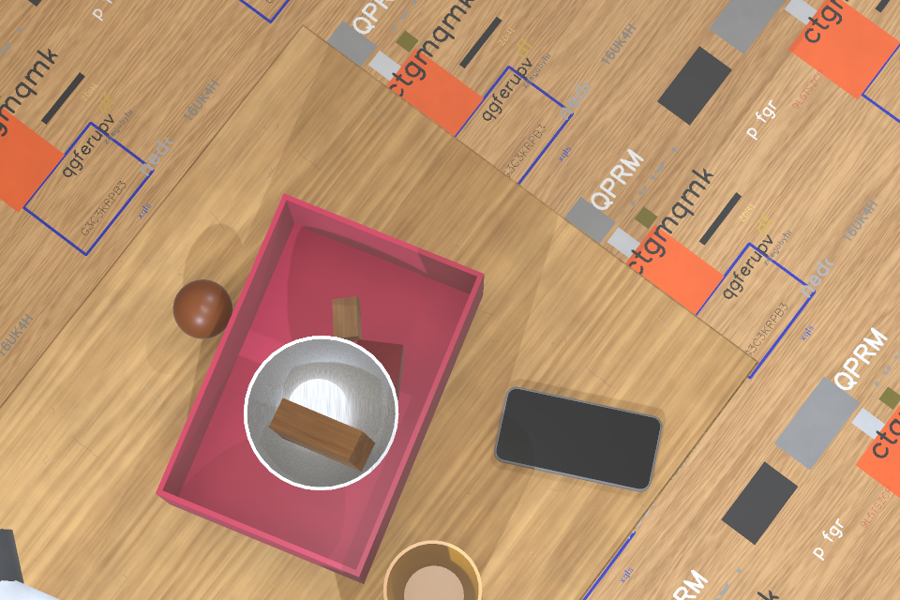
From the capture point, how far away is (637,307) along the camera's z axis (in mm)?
2532

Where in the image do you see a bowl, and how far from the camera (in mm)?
(329, 392), 2459 mm

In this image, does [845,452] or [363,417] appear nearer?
[363,417]

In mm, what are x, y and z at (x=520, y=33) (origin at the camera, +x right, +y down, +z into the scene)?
(92, -346, 3416)

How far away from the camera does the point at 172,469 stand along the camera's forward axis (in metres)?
2.392

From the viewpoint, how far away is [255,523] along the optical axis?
2.498m

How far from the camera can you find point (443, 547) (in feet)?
7.864

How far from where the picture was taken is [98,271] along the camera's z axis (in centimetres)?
336.8

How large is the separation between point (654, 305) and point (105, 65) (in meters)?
1.133

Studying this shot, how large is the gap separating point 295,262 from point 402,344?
13.0 cm

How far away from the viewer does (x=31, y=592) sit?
199.5 centimetres

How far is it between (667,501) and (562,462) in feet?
2.756

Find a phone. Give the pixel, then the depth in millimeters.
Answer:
(577, 439), 2504 millimeters

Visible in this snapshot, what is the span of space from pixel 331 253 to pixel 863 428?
103.8 cm

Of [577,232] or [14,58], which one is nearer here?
[577,232]

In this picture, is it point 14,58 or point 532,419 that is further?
point 14,58

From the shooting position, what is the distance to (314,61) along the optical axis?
2.573m

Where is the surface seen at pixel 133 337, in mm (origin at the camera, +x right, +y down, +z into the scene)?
(-304, 37, 2530)

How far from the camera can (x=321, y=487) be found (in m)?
2.415
